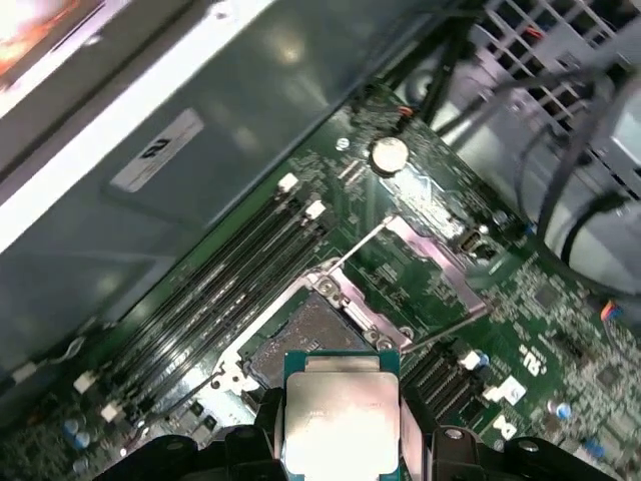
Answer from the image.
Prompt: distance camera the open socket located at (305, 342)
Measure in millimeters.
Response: 221

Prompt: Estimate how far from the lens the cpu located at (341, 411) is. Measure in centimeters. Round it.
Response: 15

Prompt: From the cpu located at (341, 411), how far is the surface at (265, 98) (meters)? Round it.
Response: 0.12

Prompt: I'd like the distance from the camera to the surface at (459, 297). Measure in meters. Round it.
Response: 0.23

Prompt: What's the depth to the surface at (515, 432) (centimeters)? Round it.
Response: 23

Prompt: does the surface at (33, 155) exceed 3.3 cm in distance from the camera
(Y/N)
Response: Y

